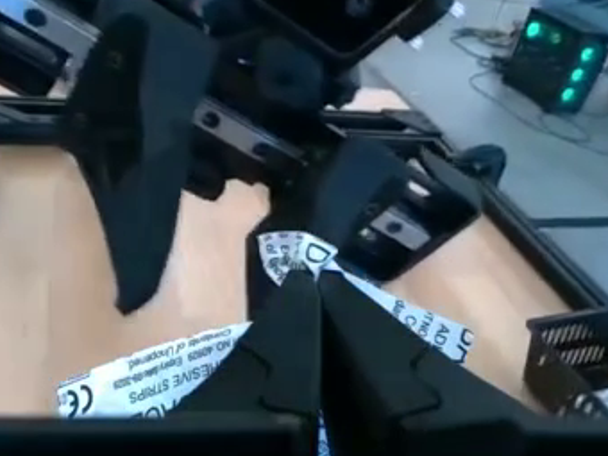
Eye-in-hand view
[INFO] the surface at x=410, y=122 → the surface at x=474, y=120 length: 261.4 cm
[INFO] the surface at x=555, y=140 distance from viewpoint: 316.9 cm
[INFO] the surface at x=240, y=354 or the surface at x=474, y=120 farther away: The surface at x=474, y=120
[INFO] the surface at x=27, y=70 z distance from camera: 17.9 cm
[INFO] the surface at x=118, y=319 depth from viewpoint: 40.8 cm
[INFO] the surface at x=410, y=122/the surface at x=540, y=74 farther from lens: The surface at x=540, y=74
